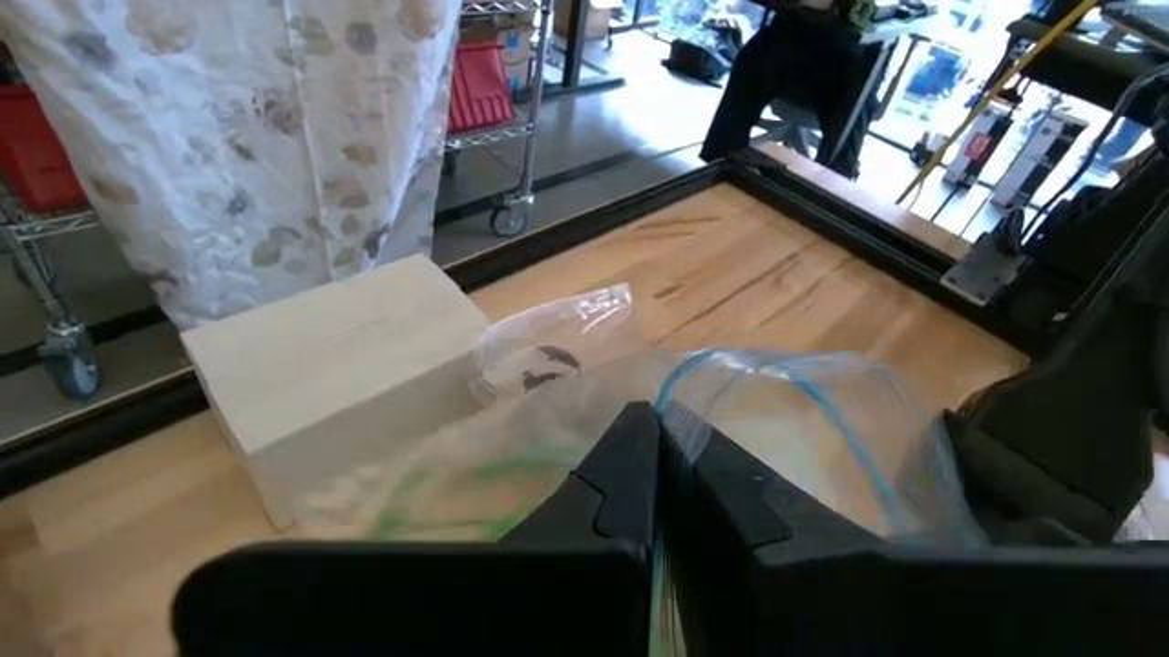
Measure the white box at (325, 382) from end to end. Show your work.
Real span ≈ 15.8 cm
Opposite edges: (228, 433), (474, 305)
Apparent span = sqrt((474 - 228)^2 + (433 - 305)^2) = 277 px
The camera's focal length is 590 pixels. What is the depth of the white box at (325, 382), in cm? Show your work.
Depth = focal length * real span / apparent span = 590 * 15.8 / 277 = 33.7 cm
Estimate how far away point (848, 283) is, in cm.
63.4
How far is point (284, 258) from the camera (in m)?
1.419
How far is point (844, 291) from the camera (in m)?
0.623
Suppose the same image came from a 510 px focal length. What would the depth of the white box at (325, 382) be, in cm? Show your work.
Depth = focal length * real span / apparent span = 510 * 15.8 / 277 = 29.1 cm
